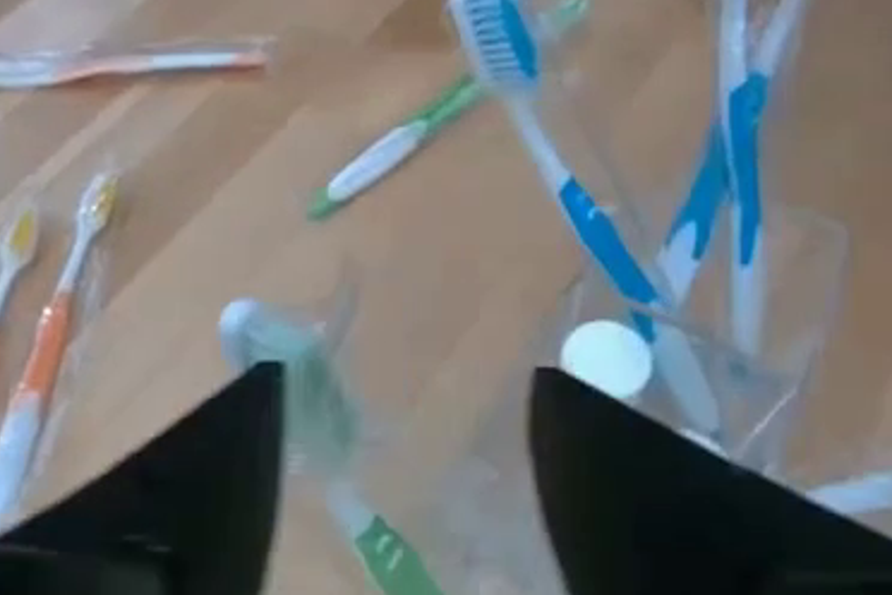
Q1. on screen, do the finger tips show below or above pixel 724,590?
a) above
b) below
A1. a) above

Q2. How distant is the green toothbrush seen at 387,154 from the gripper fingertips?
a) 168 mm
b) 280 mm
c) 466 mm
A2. b) 280 mm

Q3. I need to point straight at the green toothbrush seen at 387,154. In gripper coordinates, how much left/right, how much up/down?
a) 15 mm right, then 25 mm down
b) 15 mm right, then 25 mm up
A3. a) 15 mm right, then 25 mm down

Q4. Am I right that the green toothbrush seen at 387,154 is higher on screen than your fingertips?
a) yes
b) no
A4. a) yes

